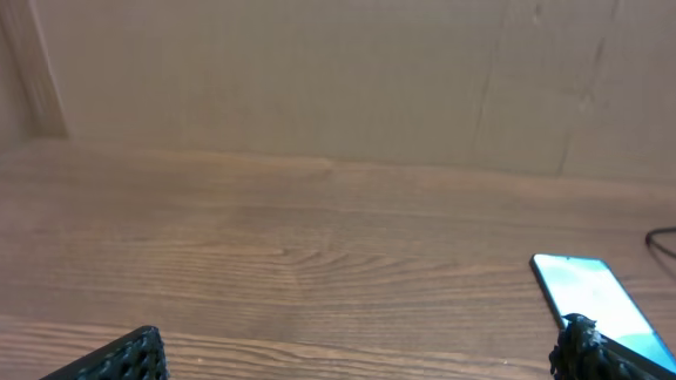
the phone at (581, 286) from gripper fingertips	14 in.
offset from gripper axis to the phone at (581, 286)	Right 9 in and down 6 in.
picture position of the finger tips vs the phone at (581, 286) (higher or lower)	Lower.
